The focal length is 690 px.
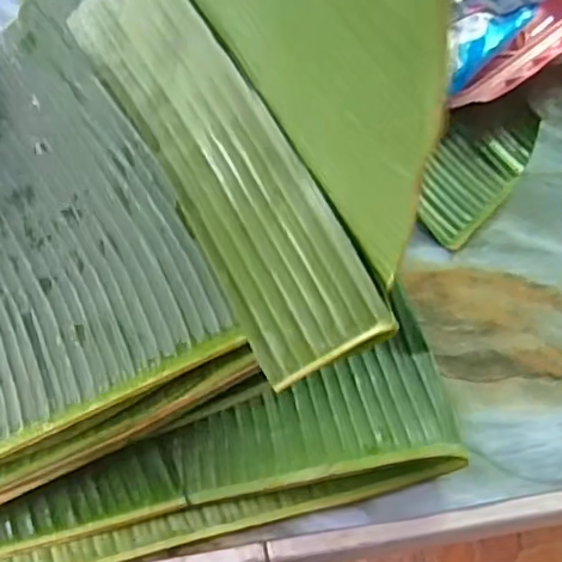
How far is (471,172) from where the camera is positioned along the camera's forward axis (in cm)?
58.2

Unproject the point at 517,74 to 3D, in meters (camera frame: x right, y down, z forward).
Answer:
(0.185, -0.163, 0.601)

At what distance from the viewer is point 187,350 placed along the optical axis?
39.4 centimetres

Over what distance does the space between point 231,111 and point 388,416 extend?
0.722ft

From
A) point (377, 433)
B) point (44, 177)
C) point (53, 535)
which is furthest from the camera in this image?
point (44, 177)

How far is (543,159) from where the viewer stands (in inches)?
23.71

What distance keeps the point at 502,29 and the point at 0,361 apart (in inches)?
18.34

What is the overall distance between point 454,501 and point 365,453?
73 millimetres

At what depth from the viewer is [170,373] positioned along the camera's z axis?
1.288ft

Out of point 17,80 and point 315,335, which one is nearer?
point 315,335

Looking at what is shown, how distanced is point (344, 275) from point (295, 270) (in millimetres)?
28

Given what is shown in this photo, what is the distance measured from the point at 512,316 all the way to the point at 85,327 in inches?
12.11

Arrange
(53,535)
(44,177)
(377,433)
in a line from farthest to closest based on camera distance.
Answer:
(44,177) → (377,433) → (53,535)

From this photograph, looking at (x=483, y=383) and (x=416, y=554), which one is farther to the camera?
(x=416, y=554)

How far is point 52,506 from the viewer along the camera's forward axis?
15.86 inches

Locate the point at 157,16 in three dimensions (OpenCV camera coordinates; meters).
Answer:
(-0.089, -0.187, 0.499)

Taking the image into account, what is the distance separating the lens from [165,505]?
410mm

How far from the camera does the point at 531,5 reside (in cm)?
64.2

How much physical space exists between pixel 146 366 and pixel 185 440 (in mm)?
70

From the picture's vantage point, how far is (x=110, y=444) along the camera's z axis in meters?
0.40

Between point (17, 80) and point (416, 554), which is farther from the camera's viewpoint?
point (416, 554)

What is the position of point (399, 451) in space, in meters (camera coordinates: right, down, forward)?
(0.070, 0.103, 0.423)

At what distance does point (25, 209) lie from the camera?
47.4 centimetres
